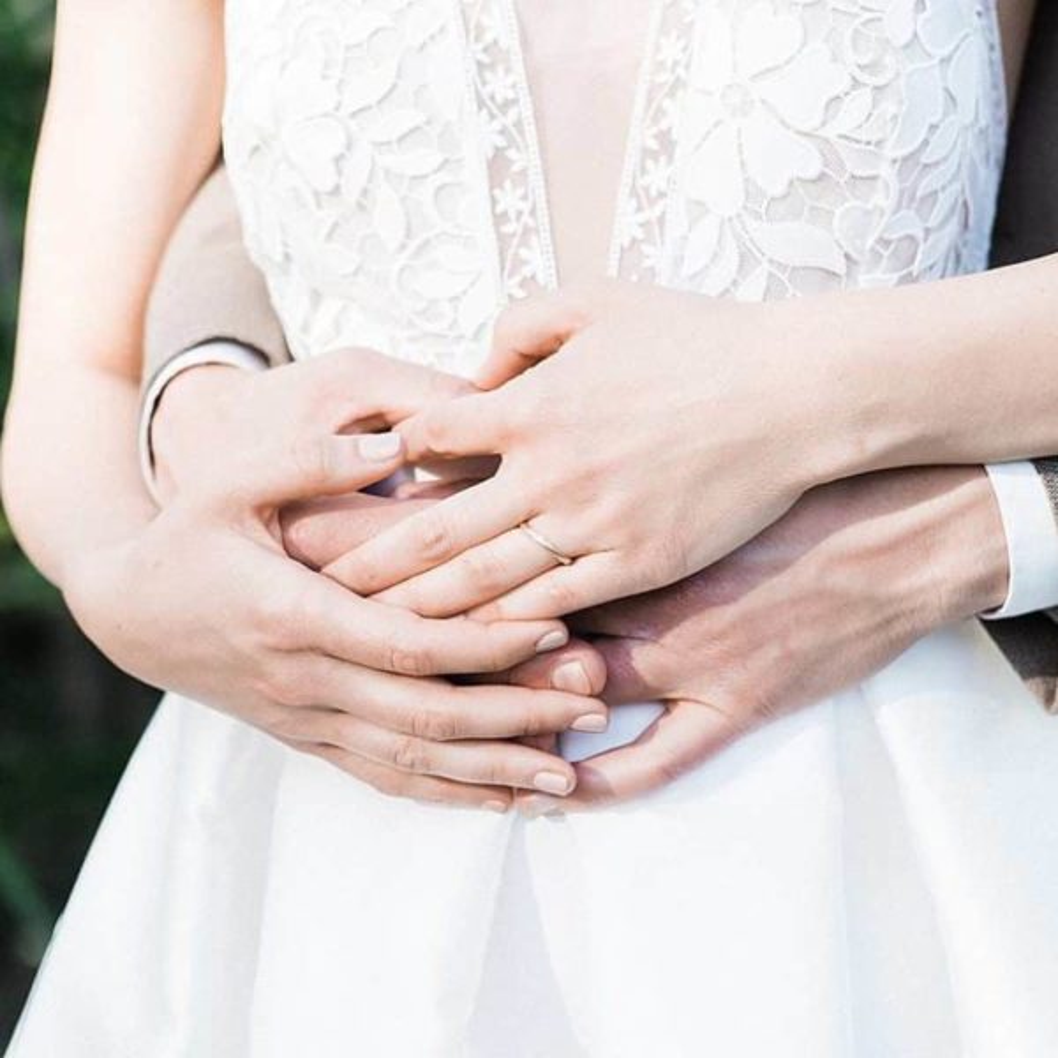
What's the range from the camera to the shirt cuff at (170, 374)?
Around 34.2 inches.
